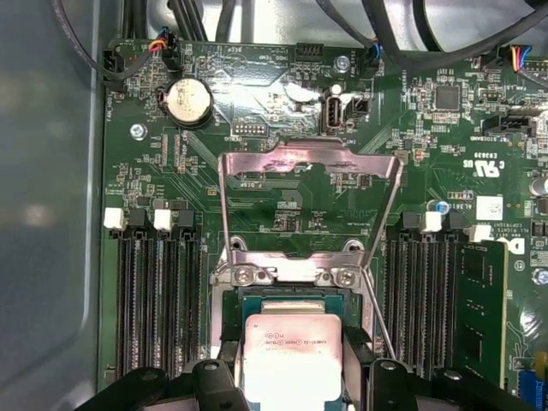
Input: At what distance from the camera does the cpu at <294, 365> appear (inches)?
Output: 5.8 inches
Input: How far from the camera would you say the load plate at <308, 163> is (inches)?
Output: 6.3 inches
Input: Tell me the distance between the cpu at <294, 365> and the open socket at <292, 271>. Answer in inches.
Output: 1.6 inches
